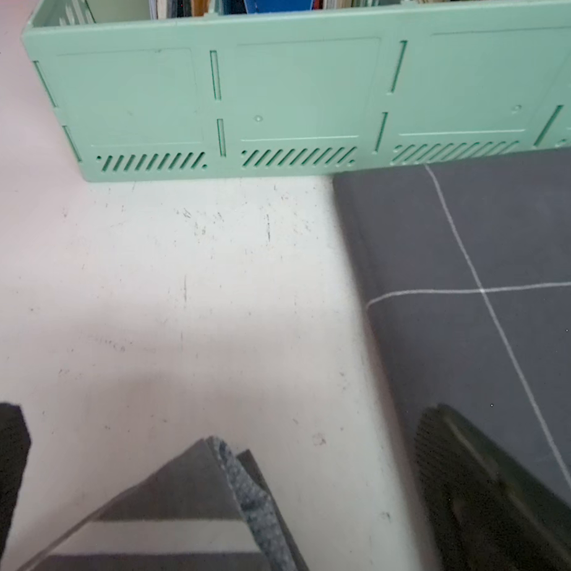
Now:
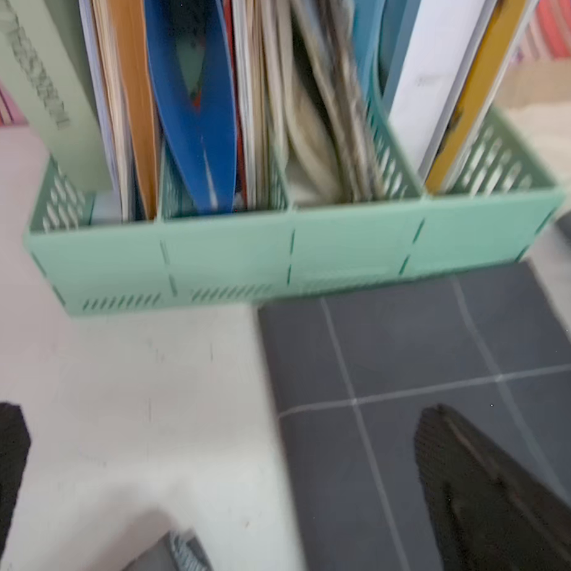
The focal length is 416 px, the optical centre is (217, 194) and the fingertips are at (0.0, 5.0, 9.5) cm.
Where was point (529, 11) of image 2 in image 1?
out of view
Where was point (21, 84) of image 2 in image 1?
out of view
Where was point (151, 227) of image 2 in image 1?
[199, 23]
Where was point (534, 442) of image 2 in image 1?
out of view
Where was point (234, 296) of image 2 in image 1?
[300, 163]
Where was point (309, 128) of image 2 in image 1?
out of view
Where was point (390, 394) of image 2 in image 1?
[536, 285]
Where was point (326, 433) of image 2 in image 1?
[442, 327]
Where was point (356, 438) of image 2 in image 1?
[489, 334]
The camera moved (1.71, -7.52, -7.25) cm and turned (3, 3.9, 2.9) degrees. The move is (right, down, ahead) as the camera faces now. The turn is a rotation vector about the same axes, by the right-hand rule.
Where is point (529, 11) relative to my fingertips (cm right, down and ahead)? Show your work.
Match in image 1: out of view, so can't triangulate
Depth by eye ≈ 22.4 cm
Right of the camera ≈ 16.9 cm
Down from the camera ≈ -9.3 cm
From the fingertips = (right, down, depth) - fingertips = (16.9, -9.3, 22.4) - (0.0, 5.0, 9.5) = (16.9, -14.3, 12.9) cm
Between the fingers? no
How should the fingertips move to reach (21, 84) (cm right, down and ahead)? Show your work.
Match in image 1: out of view, so can't triangulate
Depth by eye ≈ 21.9 cm
Right of the camera ≈ -10.4 cm
Down from the camera ≈ -5.4 cm
From the fingertips = (right, down, depth) - fingertips = (-10.4, -5.4, 21.9) - (0.0, 5.0, 9.5) = (-10.4, -10.4, 12.4) cm
Between the fingers? no
